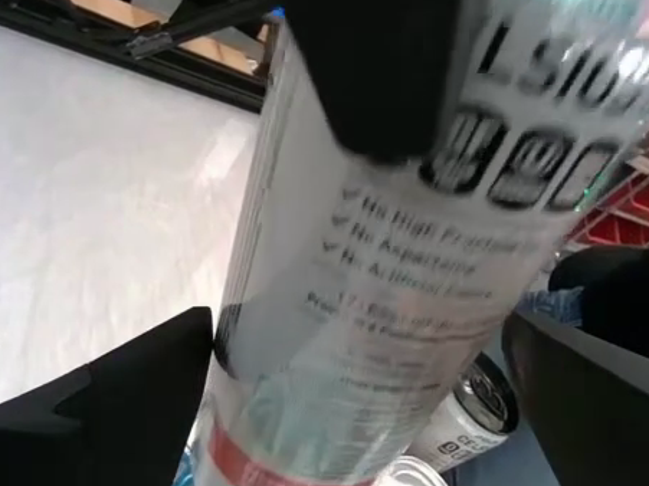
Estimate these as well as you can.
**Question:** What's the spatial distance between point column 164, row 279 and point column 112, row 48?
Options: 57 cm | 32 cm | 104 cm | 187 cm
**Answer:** 32 cm

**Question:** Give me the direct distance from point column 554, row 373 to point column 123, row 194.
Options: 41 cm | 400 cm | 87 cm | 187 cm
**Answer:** 41 cm

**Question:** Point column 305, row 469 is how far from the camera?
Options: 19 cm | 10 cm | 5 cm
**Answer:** 10 cm

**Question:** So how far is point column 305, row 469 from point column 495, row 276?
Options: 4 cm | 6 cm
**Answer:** 6 cm

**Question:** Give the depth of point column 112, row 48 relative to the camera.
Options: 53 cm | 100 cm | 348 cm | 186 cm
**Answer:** 53 cm

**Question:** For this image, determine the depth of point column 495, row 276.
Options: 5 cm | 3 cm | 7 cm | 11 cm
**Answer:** 7 cm

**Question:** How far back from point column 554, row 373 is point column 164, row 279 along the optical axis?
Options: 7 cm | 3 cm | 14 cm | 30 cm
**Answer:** 30 cm

